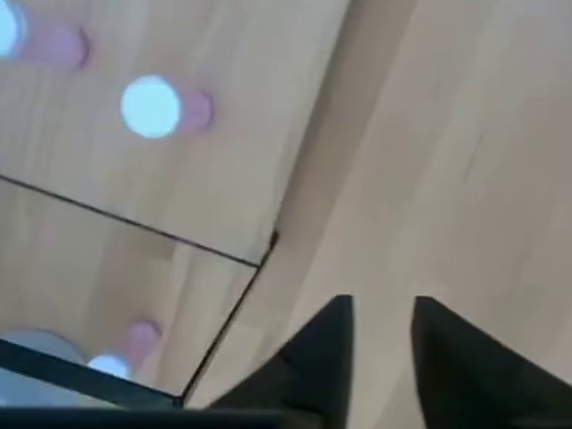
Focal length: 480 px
Prompt: Give me the range from the camera to point column 493, row 353.
Response: 7.0cm

Prompt: What's the 3D distance point column 190, row 290 to point column 359, row 25?
Response: 21.7cm

Prompt: what is distance of point column 110, row 154 to the camera
Response: 29.4cm

Prompt: Could you check if point column 359, row 25 is closer to the camera than 60cm? Return a boolean.
Response: true

Prompt: What's the range from the camera to point column 556, row 327?
Response: 32.2cm

Prompt: Tell me the distance between the camera and point column 452, row 233.
Response: 31.9cm

